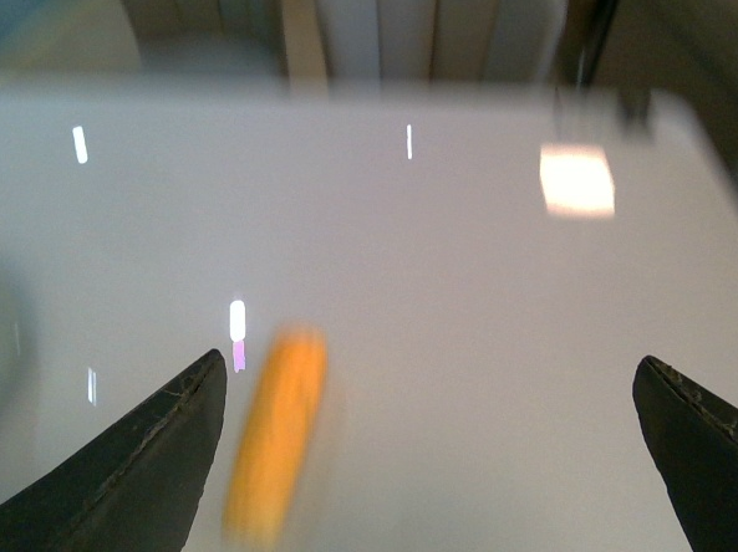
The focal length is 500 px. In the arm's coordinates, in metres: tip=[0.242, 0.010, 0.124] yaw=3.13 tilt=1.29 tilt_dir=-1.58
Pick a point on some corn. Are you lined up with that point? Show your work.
Corn: at (278, 433)
Where the gripper would land if lowered vertically: below the picture
Gap right in the picture ≈ -0.084 m
Gap up in the picture ≈ 0.097 m
Picture right, in the arm's axes = (cos(yaw), sin(yaw)) = (cos(3.13), sin(3.13)) = (-1.000, 0.012)
Picture up, in the arm's axes = (-sin(yaw), cos(yaw)) = (-0.012, -1.000)
Move = gap right · picture right + gap up · picture up = -0.084 · (-1.000, 0.012) + 0.097 · (-0.012, -1.000) = (0.083, -0.098) m
New position = tip + move = (0.242, 0.010) + (0.083, -0.098) = (0.325, -0.088) m
Distance to move = √(0.083² + (-0.098)²) = 0.128 m
Lined up (within 0.02 m)? 0.128 ≥ 0.02, so no
